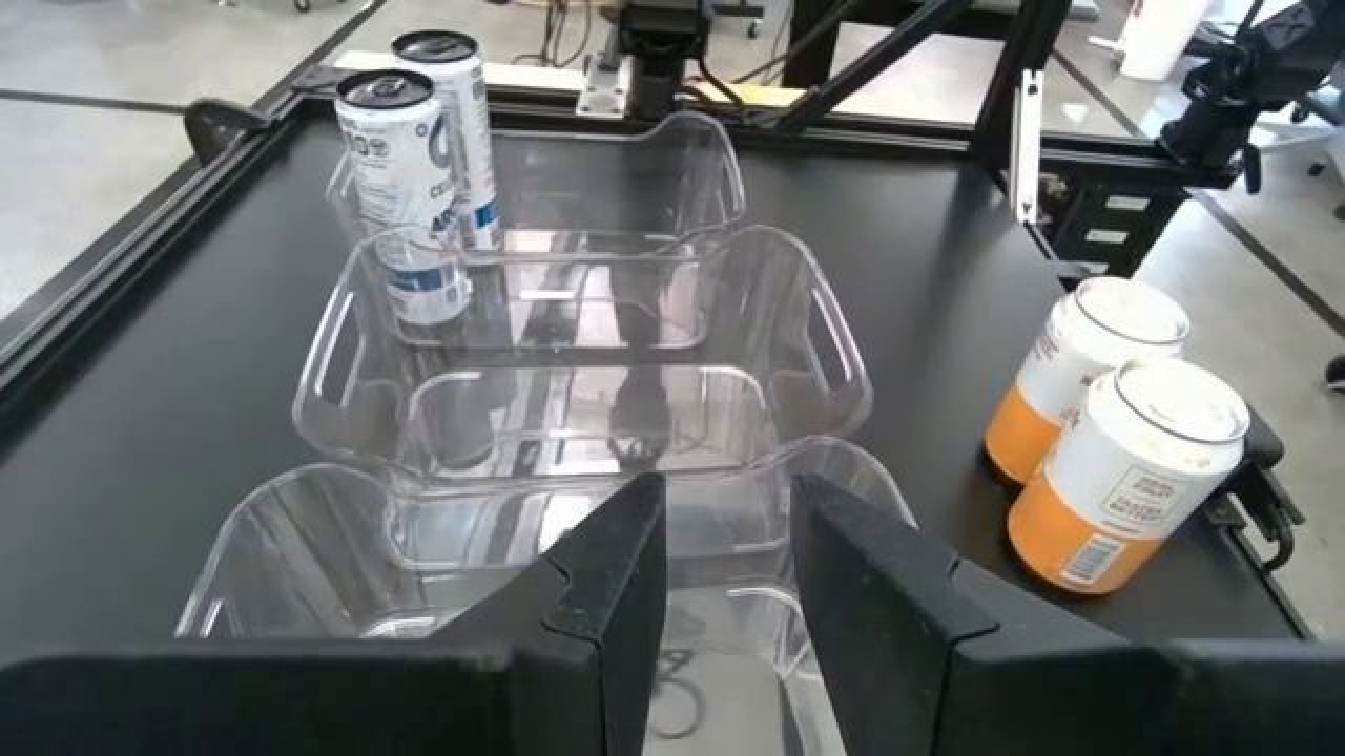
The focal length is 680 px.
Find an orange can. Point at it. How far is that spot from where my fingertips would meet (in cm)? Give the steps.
Where the fingertips would meet: at (741, 503), depth ≈ 11.0 cm
Orange can: at (1146, 452), depth ≈ 28.8 cm
Ahead = object depth − fingertip depth = 28.8 − 11.0 = 17.8 cm
Right of the fingertips ≈ 19.0 cm
Down from the fingertips ≈ 1.0 cm
Distance = √(ahead² + right² + down²) = √(17.8² + 19.0² + 1.0²) = 26.1 cm
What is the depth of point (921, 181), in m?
0.694
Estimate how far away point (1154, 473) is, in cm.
29.0
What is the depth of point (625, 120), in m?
0.706
